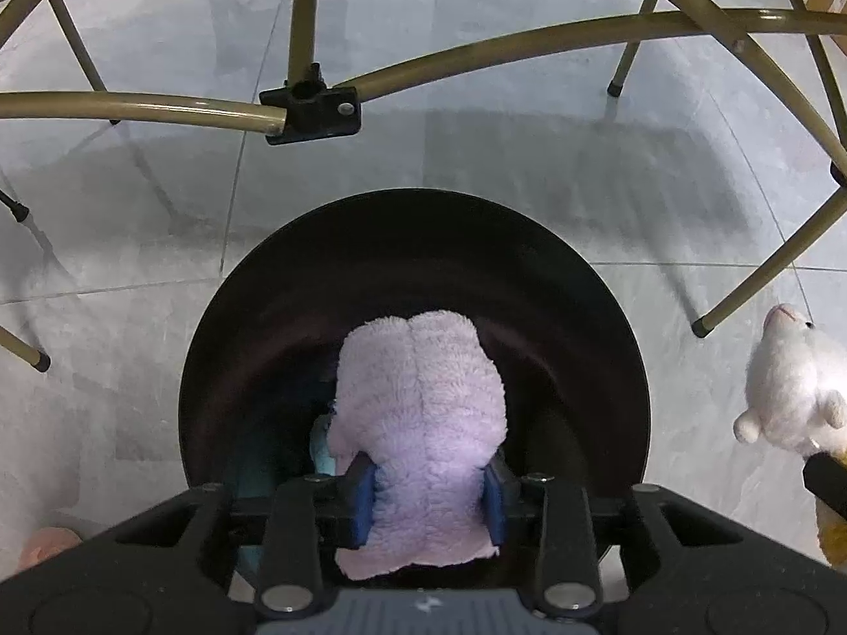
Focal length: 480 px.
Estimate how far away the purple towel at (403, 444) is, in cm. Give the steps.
True size ~ 5.3 cm
Opposite edges: (329, 451), (504, 436)
Size in pixels = sqrt((504 - 329)**2 + (451 - 436)**2) = 176 px
Depth = focal length * true size / size in pixels = 480 * 5.3 / 176 = 14.5 cm
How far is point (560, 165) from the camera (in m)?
0.612
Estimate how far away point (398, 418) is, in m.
0.132
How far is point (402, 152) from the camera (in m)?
0.602
